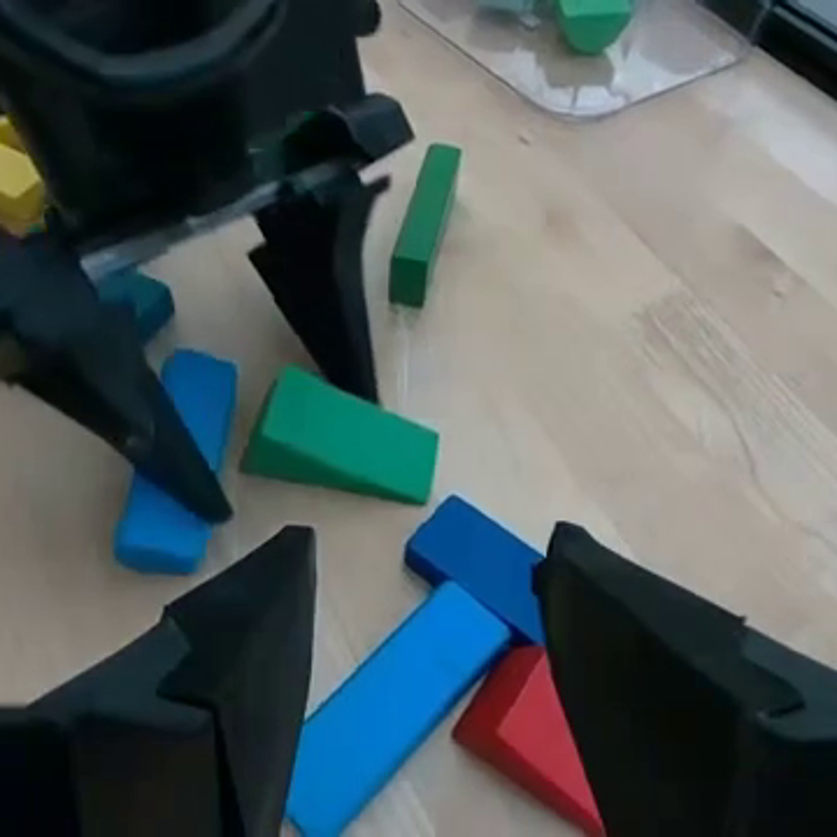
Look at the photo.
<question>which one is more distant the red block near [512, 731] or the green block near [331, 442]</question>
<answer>the green block</answer>
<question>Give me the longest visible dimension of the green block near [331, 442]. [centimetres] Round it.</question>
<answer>6 centimetres</answer>
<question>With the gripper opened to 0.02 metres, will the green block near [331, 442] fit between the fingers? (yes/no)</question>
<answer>no</answer>
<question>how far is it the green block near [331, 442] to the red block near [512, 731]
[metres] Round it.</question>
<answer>0.10 metres</answer>
